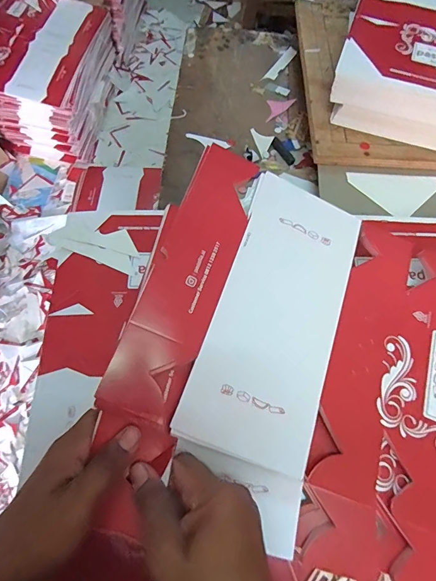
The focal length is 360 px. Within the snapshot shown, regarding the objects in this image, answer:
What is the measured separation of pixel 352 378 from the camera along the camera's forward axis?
353mm

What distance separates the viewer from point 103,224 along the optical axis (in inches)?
17.64

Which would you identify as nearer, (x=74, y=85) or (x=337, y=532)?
(x=337, y=532)

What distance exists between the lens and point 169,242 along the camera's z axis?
13.05 inches

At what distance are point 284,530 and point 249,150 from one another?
1.627 ft

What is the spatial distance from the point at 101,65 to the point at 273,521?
162.8 cm

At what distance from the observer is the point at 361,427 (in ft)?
1.128

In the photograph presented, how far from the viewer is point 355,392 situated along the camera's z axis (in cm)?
35.0

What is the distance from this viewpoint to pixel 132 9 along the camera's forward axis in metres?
1.605

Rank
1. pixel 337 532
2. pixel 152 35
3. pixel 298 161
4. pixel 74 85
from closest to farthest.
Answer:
pixel 337 532
pixel 298 161
pixel 74 85
pixel 152 35

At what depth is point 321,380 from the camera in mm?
346

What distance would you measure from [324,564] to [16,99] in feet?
4.793

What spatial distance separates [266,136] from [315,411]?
1.487ft

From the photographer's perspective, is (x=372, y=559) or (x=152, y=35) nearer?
(x=372, y=559)

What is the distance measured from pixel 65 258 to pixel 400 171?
472 mm

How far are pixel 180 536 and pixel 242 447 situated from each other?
90mm

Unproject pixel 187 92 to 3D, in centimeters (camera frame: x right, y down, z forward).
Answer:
(-5.6, -36.2, 62.9)

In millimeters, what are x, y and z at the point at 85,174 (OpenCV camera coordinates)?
(-455, -402, 1193)

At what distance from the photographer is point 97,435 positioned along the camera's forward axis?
29.0 centimetres

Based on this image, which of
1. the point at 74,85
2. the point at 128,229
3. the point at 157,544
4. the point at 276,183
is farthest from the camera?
the point at 74,85

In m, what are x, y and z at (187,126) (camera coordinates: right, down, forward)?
(-0.053, -0.283, 0.597)

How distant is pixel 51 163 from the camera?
1.443 m

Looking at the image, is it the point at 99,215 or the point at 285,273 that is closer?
the point at 285,273
